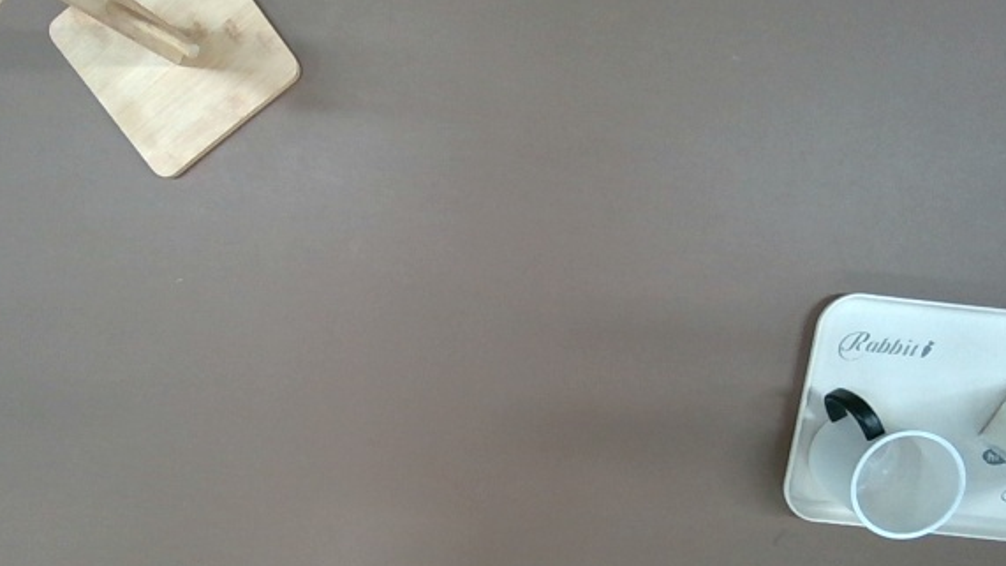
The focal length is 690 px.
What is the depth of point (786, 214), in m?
0.614
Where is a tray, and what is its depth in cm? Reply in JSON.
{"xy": [931, 365], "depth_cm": 63.3}
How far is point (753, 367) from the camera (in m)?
0.639
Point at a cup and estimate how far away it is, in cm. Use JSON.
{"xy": [902, 480], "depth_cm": 62.7}
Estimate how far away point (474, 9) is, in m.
0.588
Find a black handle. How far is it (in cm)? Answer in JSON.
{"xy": [841, 402], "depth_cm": 59.2}
